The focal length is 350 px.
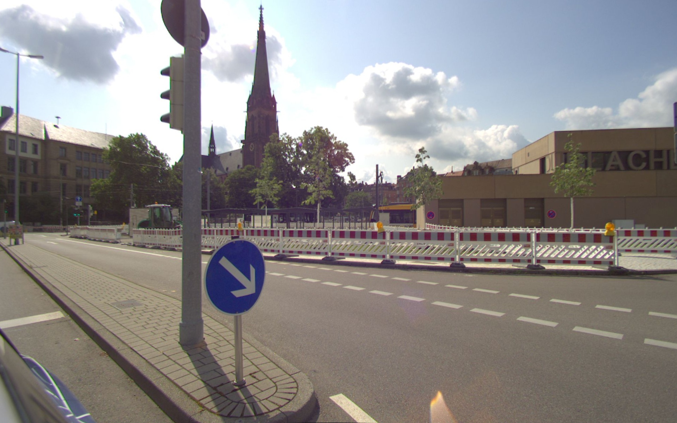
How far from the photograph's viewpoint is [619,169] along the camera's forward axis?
24629 mm

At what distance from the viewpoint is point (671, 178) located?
78.2 ft

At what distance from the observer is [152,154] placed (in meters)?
78.7

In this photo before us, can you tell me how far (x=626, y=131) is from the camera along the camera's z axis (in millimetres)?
24318

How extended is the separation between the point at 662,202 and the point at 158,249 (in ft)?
108

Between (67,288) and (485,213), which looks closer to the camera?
(67,288)

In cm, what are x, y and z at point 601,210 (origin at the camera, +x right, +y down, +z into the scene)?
(1867, 1, 2446)

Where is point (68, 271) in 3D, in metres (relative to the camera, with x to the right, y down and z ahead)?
(-7.27, 1.64, 9.67)

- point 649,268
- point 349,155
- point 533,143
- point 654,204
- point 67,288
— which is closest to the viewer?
point 67,288

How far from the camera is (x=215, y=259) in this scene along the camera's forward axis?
14.5 m

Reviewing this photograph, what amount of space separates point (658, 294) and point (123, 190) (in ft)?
269

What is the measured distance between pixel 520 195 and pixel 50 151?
94.1 metres

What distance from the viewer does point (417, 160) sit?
66.1ft

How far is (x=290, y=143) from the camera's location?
7598 centimetres

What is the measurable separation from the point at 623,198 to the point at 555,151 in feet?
17.7

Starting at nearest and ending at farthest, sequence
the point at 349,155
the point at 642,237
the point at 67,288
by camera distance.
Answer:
the point at 67,288, the point at 642,237, the point at 349,155

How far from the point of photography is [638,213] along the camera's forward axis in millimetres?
24126

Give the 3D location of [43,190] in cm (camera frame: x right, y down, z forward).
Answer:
(-6456, -433, 7836)

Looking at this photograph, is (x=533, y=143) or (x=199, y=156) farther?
(x=533, y=143)

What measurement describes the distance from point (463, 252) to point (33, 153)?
94052 mm

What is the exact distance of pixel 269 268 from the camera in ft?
36.4

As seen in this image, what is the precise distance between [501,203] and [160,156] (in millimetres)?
75001

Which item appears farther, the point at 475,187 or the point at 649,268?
the point at 475,187
